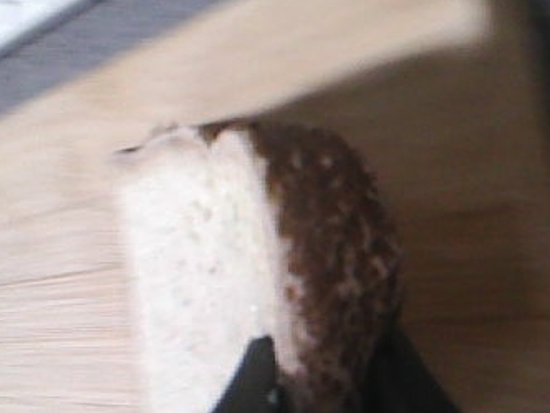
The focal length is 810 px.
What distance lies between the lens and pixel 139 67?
0.25 meters

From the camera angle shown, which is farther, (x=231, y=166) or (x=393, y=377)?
(x=231, y=166)

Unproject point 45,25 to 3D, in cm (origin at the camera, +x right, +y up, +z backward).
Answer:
(-8.8, 7.0, -31.8)

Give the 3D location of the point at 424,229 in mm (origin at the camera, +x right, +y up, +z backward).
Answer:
(32, -5, -175)

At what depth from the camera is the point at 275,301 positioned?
10.4 cm

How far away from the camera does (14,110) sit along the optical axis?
351mm

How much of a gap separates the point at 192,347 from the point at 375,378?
0.06 meters

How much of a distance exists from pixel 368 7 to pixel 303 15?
0.071 feet

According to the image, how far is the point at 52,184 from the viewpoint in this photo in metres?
0.30

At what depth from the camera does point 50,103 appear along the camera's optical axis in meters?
0.30

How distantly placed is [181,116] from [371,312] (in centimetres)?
14.8

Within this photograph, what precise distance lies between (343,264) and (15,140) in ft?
0.79

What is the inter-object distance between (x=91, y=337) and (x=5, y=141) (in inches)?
3.58

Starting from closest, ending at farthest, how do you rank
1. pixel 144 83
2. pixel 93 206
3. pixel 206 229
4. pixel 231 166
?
pixel 231 166, pixel 206 229, pixel 144 83, pixel 93 206

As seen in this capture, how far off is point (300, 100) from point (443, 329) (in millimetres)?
67

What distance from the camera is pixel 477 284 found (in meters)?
0.17

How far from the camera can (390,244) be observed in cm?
11.2

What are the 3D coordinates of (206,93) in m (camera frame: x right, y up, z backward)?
(-0.019, 0.032, -0.231)

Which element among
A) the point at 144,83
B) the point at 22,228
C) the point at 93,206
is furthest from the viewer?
the point at 22,228

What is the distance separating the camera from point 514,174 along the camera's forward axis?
158 mm

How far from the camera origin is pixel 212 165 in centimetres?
12.9

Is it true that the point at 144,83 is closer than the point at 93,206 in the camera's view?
Yes

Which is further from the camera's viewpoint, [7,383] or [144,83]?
[7,383]
